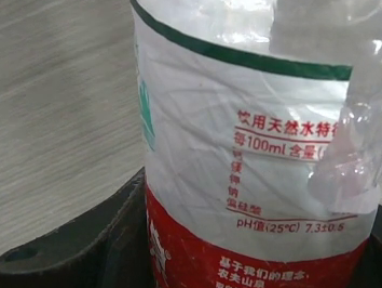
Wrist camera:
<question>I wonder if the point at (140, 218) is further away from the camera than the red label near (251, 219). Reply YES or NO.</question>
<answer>YES</answer>
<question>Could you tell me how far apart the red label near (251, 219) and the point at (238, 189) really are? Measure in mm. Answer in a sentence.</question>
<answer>I'd say 6 millimeters.</answer>
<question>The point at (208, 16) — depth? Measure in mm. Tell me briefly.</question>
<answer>62 millimeters.</answer>
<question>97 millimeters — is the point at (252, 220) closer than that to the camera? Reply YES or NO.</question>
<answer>YES</answer>
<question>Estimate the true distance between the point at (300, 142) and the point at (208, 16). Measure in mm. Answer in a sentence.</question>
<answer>The distance is about 23 millimeters.</answer>
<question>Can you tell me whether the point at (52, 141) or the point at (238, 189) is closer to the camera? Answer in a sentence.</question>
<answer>That's the point at (238, 189).</answer>
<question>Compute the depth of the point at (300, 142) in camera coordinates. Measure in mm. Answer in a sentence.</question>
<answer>I'd estimate 60 millimeters.</answer>
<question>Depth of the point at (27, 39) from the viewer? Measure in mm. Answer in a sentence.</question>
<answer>The depth is 268 millimeters.</answer>
